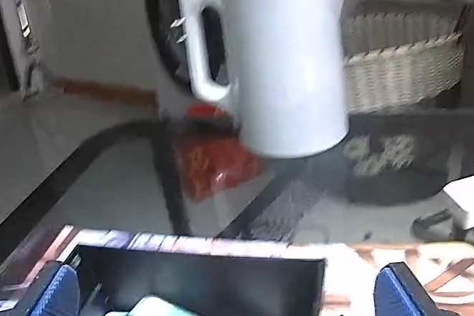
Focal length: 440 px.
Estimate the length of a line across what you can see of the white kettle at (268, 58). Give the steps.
Actual span ≈ 20.0 cm
Edge pixels: (187, 58), (343, 58)
Span in pixels = 343 − 187 = 156 px
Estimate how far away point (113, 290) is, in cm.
31.8
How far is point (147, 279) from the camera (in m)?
0.30
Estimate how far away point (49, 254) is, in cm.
41.4
